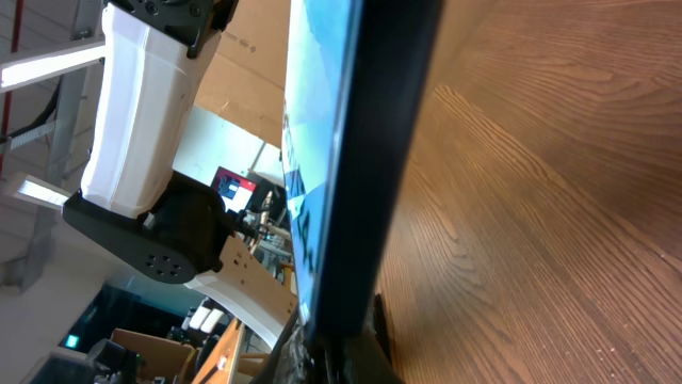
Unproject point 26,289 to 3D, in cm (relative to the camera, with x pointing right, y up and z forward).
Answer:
(-340.0, -107.9, 373.4)

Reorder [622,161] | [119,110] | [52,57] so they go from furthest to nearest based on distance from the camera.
[52,57] → [622,161] → [119,110]

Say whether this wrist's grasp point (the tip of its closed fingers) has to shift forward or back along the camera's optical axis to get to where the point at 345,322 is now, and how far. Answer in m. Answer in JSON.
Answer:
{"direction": "back", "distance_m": 0.030}

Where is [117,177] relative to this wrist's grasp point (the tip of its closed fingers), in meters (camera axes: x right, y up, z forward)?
(-0.184, 0.046, 0.193)

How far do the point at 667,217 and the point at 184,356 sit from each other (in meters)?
3.845

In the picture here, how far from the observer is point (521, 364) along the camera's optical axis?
35.1cm

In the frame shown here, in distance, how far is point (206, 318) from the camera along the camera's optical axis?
194.5 centimetres

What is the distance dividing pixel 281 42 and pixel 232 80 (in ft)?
0.503

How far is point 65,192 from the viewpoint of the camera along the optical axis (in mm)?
3284

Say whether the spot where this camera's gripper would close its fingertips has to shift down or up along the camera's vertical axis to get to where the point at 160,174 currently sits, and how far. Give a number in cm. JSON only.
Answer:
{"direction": "up", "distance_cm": 4.9}

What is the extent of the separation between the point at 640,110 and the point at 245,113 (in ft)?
2.556

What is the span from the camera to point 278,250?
2696 mm

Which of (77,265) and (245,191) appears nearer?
(245,191)

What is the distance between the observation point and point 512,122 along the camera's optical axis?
541mm

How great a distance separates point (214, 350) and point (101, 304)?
108.64 inches

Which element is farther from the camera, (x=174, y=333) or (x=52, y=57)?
(x=174, y=333)

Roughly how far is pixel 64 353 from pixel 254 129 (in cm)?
417.8

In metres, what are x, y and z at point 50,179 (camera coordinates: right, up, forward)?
(-2.914, 0.110, 3.469)

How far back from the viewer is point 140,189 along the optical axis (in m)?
0.297

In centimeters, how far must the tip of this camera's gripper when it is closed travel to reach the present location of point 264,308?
35.1

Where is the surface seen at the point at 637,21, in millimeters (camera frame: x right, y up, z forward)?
(361, 203, 412)

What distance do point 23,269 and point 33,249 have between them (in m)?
0.218

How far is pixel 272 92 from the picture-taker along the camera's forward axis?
2.871 feet

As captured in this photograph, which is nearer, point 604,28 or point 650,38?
point 650,38

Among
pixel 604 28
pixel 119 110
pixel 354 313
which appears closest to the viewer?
pixel 354 313

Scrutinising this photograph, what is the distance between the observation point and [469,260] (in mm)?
489

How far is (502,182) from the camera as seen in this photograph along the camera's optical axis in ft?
1.639
